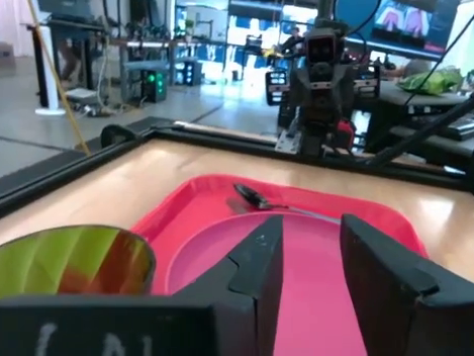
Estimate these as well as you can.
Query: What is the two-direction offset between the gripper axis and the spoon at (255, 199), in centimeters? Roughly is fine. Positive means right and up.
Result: [-5, -15]
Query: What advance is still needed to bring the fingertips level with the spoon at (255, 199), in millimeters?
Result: 372
